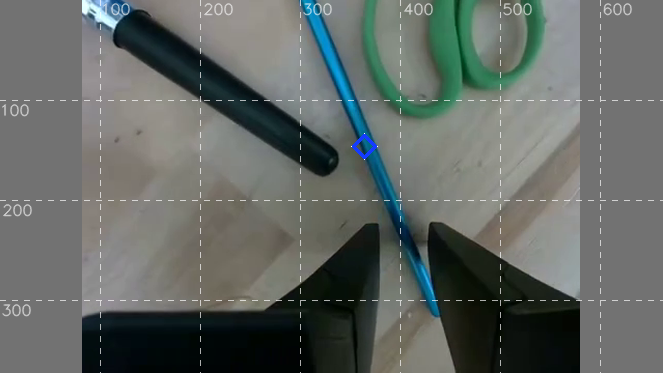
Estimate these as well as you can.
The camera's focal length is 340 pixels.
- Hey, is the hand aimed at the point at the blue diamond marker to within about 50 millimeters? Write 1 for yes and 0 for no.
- 1
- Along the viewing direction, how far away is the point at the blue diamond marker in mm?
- About 103 millimeters.
